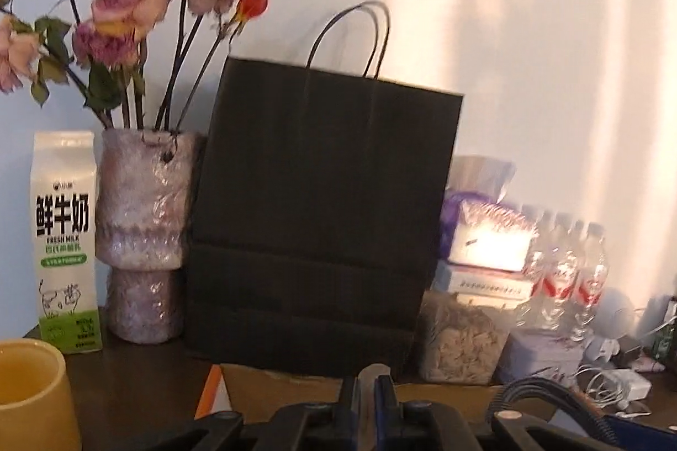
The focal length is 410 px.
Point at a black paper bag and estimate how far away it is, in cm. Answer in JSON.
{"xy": [327, 215], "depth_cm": 42.0}
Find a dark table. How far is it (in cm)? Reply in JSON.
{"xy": [139, 369], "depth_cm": 38.4}
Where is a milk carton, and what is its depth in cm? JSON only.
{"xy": [64, 242], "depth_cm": 33.3}
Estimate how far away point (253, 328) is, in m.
0.443
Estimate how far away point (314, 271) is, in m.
0.435
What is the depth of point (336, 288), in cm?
44.2
